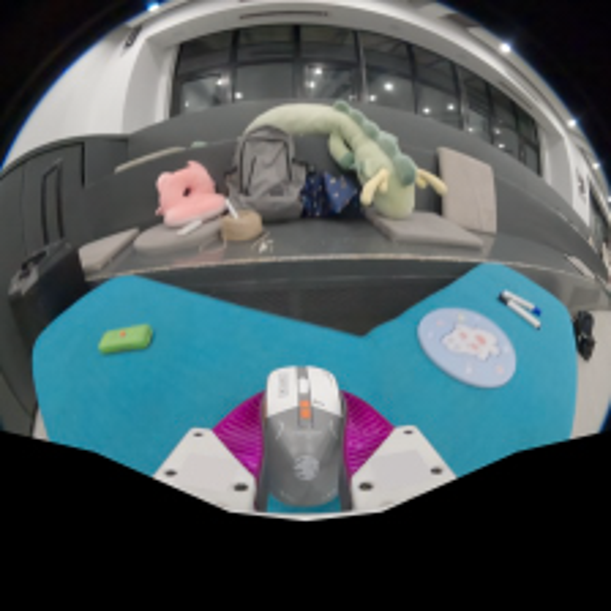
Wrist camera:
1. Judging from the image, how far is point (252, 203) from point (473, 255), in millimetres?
~859 mm
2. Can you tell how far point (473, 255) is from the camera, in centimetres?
Approximately 70.4 cm.
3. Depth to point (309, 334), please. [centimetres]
That's 36.4 cm.
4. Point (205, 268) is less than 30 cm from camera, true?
no
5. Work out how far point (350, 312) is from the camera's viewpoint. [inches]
Somewhere near 27.9 in.
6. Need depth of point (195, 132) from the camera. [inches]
Approximately 45.6 in.
